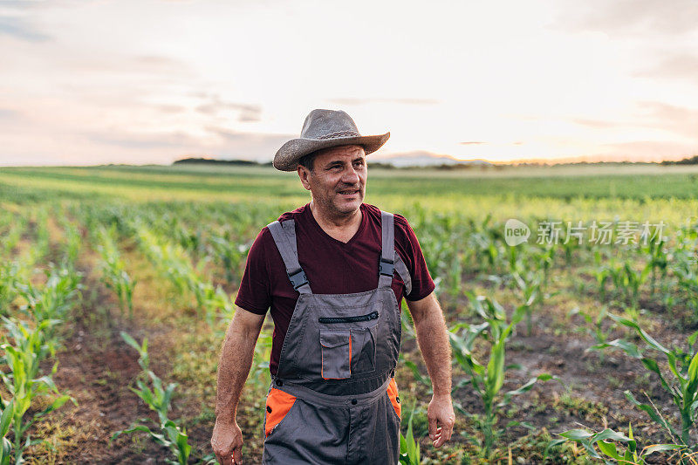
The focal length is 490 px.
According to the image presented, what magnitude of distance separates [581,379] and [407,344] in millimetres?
1854

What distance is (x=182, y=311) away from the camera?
22.5 ft

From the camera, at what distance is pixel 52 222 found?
817 inches

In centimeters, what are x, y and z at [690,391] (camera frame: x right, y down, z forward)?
(202, 94, 288)

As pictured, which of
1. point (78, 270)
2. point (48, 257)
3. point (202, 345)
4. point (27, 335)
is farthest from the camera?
point (48, 257)

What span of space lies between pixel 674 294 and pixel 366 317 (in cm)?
675

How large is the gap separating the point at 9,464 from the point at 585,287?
6.91m

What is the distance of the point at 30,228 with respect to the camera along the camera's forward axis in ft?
62.8

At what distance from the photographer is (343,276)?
191 centimetres

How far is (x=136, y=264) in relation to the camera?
34.3 ft

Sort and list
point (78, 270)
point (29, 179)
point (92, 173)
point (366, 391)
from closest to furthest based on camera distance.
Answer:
point (366, 391), point (78, 270), point (29, 179), point (92, 173)

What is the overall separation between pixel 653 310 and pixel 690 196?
879 centimetres

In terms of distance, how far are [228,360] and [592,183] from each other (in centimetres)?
3114

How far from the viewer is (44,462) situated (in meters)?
3.45

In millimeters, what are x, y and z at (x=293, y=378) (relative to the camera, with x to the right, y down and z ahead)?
(-224, 588, 1963)

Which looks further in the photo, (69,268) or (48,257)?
(48,257)

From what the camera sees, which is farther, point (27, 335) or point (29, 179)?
point (29, 179)

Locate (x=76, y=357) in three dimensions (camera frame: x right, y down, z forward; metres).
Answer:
(-3.08, 1.41, 5.50)

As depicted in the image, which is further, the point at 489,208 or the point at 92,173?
the point at 92,173

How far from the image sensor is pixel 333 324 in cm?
187

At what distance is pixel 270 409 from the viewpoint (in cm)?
202

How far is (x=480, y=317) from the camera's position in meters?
6.38

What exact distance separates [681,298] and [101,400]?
23.4 ft
